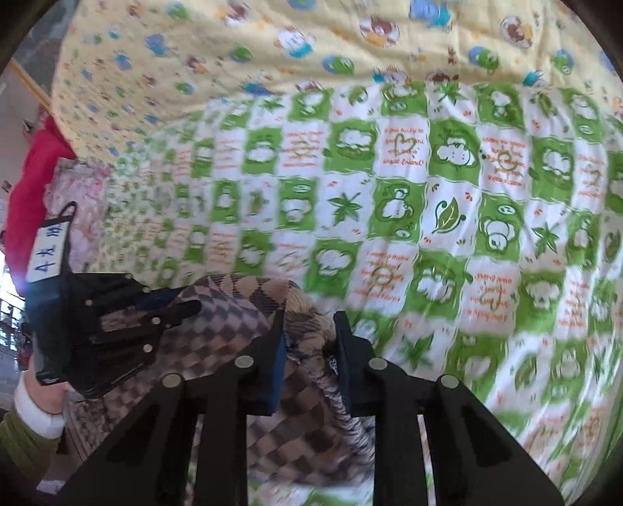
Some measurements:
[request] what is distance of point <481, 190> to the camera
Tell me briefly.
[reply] Roughly 5.1 inches.
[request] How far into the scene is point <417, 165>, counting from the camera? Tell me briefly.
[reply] Approximately 5.9 inches.
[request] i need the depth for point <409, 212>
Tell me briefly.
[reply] 6.3 inches, roughly.
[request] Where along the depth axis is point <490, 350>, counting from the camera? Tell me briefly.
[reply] The camera is 4.2 inches from point <490, 350>.
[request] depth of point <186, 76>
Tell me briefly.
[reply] Close to 7.7 inches.
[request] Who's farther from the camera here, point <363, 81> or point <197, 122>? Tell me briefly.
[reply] Point <197, 122> is the farther one.
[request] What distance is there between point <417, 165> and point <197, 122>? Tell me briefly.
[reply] Roughly 9.7 inches in a straight line.
